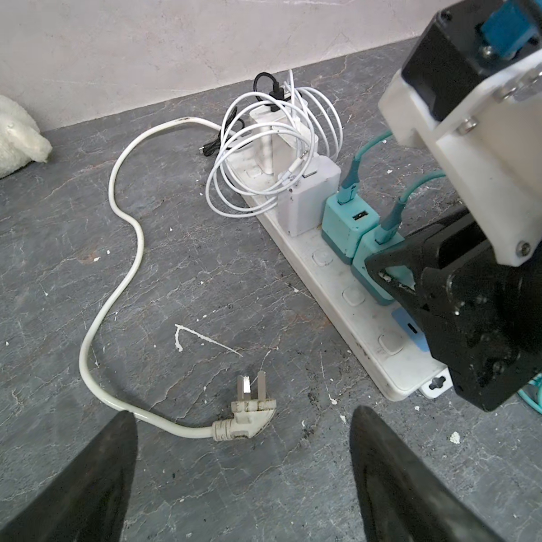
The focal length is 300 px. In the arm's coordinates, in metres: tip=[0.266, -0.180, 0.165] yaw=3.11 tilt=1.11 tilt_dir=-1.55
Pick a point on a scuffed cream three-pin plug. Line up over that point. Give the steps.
Scuffed cream three-pin plug: pixel (251, 411)
Spot straight below the gripper: (264, 469)
Error right in the image: about -0.006 m
Error up in the image: about 0.030 m
Image right, in the arm's axes = (cos(yaw), sin(yaw)) = (cos(3.11), sin(3.11)) = (-1.000, 0.032)
Image up, in the arm's axes = (-sin(yaw), cos(yaw)) = (-0.032, -1.000)
Move = error right * image right + error up * image up = -0.006 * (-1.000, 0.032) + 0.030 * (-0.032, -1.000) = (0.005, -0.030) m
Target = tip + move = (0.266, -0.180) + (0.005, -0.030) = (0.271, -0.210) m
Distance to move = sqrt(0.005^2 + (-0.030)^2) = 0.030 m
Lined up to begin with (within 0.02 m)? 0.030 >= 0.02, so no
